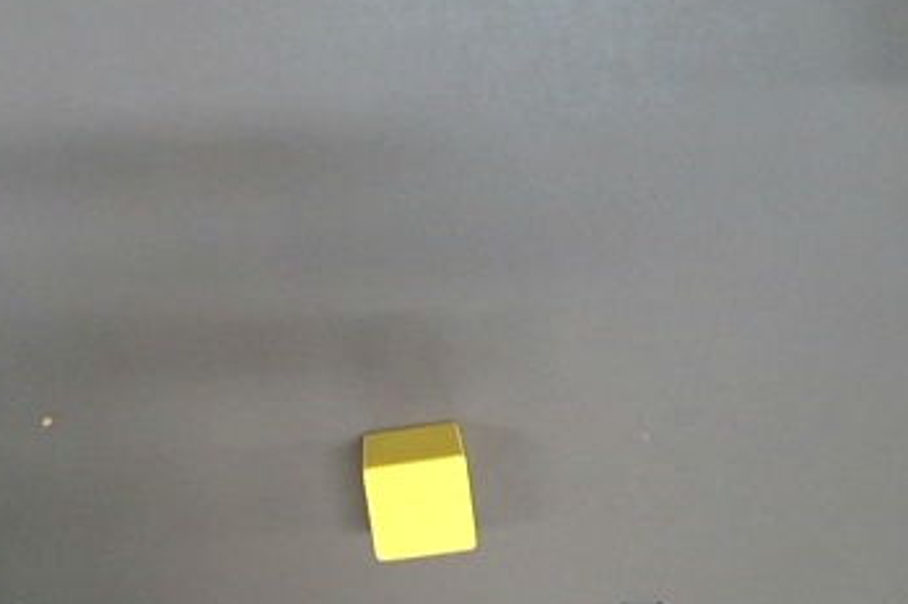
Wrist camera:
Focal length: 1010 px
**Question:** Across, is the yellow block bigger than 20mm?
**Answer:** Yes

